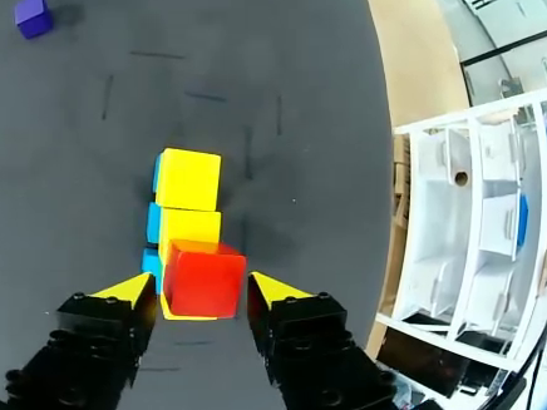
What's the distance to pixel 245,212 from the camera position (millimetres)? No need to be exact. 239
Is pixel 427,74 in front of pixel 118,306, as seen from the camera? No.
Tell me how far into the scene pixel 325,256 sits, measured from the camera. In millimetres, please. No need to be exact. 284
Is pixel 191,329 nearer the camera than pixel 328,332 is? No.
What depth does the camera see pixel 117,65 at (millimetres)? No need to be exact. 178
